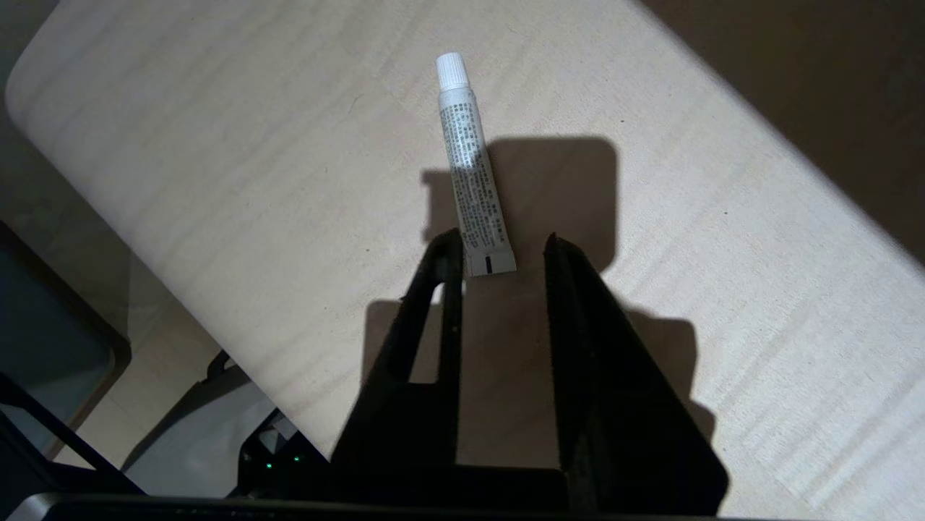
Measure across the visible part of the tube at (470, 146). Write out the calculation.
Real size ≈ 7.6 cm
Edges: (456, 53), (491, 274)
Apparent size = √((491 - 456)² + (274 - 53)²) = 224 px
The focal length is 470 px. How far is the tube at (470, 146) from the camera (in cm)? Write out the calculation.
Depth = focal length · real size / apparent size = 470 · 7.6 / 224 = 15.9 cm
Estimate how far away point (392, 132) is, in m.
0.165
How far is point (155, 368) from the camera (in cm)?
106.5
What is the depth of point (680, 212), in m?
0.155
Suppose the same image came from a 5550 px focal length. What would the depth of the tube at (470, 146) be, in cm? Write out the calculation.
Depth = focal length · real size / apparent size = 5550 · 7.6 / 224 = 188.3 cm
